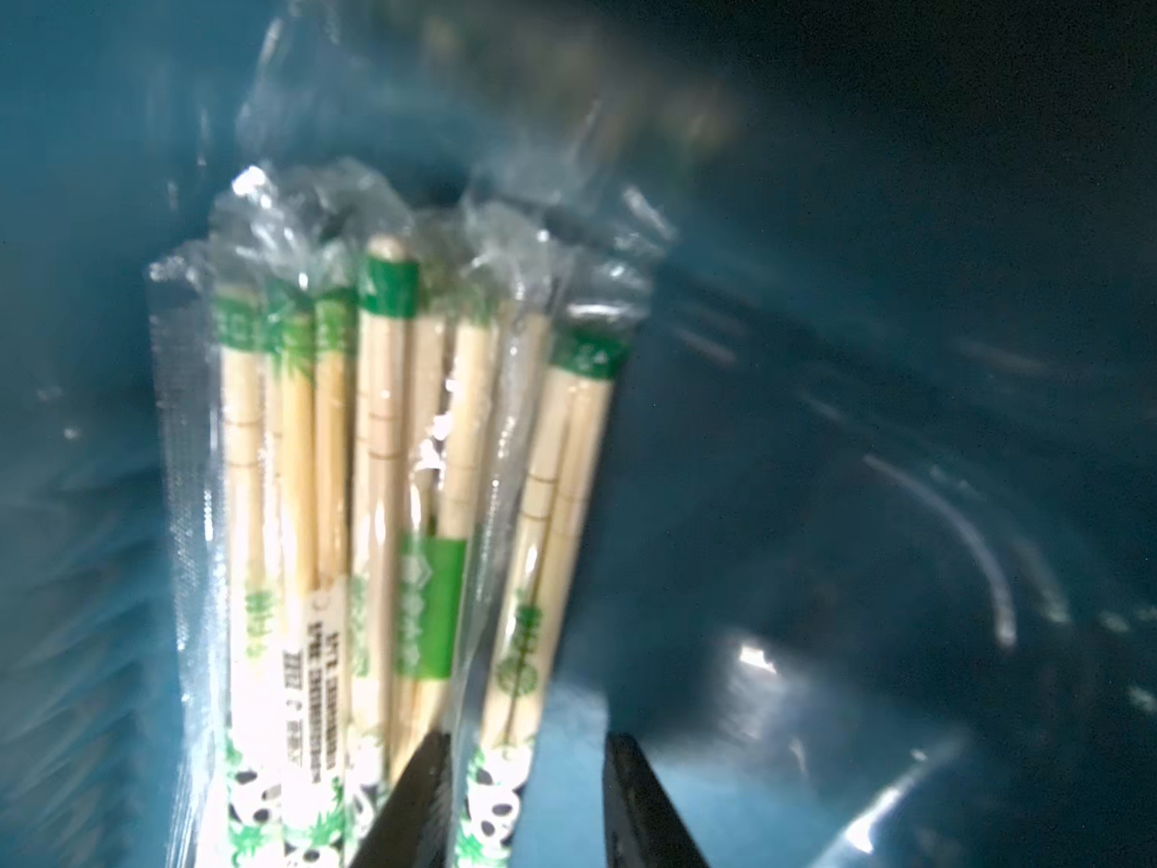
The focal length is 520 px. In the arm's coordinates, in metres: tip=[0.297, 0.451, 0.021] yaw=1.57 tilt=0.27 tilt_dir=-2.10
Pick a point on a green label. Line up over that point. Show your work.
Green label: pixel (429, 555)
Where the gripper would land: (526, 753)
Error right in the image ≈ -0.016 m
Error up in the image ≈ 0.037 m
Image right, in the arm's axes = (cos(yaw), sin(yaw)) = (cos(1.57), sin(1.57)) = (0.001, 1.000)
Image up, in the arm's axes = (-sin(yaw), cos(yaw)) = (-1.000, 0.001)
Move = error right × image right + error up × image up = -0.016 × (0.001, 1.000) + 0.037 × (-1.000, 0.001) = (-0.037, -0.016) m
New position = tip + move = (0.297, 0.451) + (-0.037, -0.016) = (0.260, 0.435) m
Distance to move = √((-0.037)² + (-0.016)²) = 0.040 m
Lined up already (within 0.02 m)? 0.040 ≥ 0.02, so no
